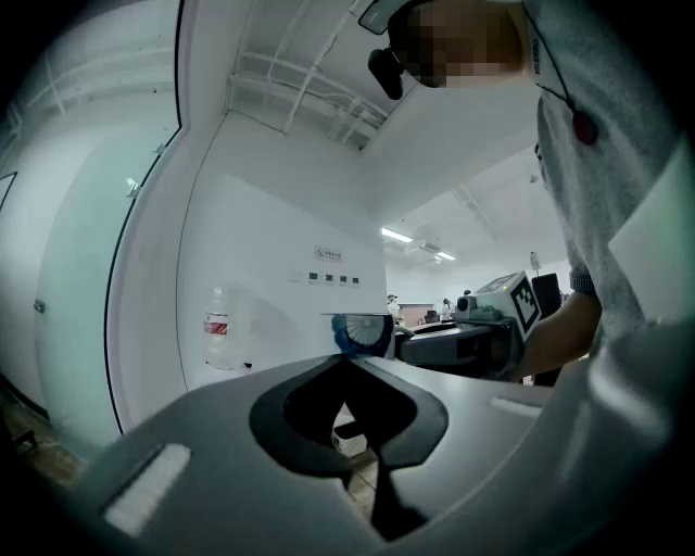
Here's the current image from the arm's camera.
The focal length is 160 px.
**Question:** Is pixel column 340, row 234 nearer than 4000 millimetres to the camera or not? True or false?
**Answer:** true

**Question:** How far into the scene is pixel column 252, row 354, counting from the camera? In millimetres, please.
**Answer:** Close to 889 millimetres.

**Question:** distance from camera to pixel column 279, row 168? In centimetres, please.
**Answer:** 127.3 centimetres from the camera.

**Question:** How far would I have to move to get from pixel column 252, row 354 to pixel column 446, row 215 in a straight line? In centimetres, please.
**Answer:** Somewhere around 459.5 centimetres.

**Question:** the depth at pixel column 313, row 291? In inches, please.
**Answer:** Approximately 47.8 inches.

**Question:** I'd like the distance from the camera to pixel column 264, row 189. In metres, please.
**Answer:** I'd say 1.159 metres.

